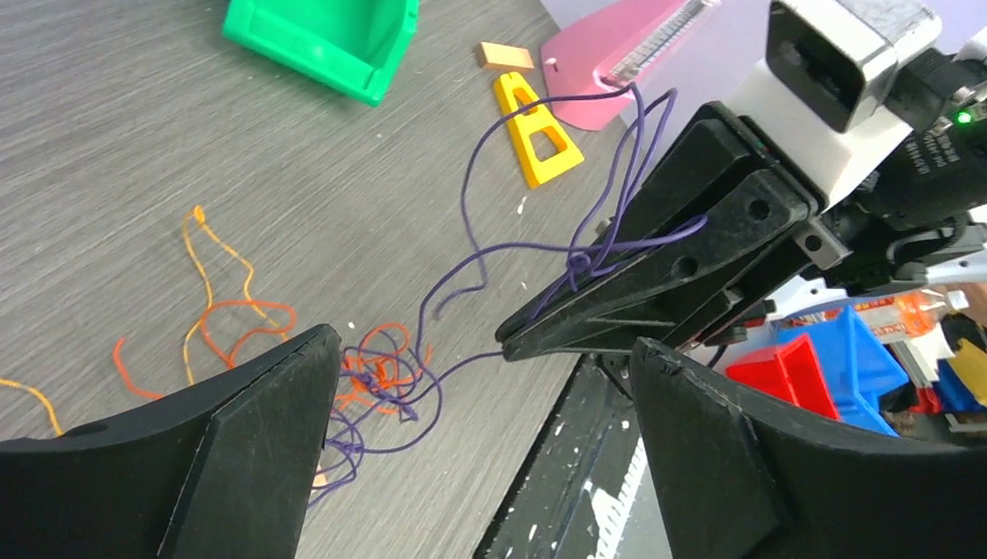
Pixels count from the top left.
Estimate how far the green plastic bin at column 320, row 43 sits to the left or right of the gripper tips. In centimetres, please. Answer: left: 12.6cm
